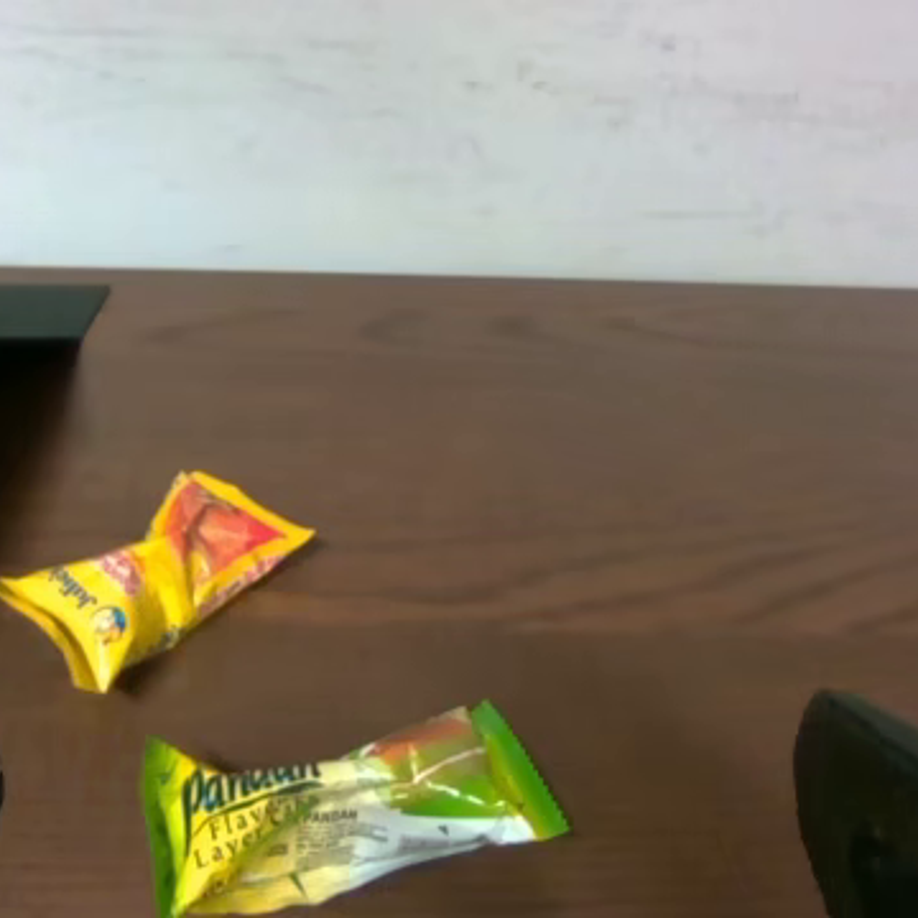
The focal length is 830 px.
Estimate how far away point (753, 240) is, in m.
0.603
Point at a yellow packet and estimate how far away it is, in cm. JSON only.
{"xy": [116, 603], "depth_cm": 28.9}
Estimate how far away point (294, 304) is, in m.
0.559
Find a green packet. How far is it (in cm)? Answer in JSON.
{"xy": [274, 837], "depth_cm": 23.0}
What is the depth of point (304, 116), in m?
0.558
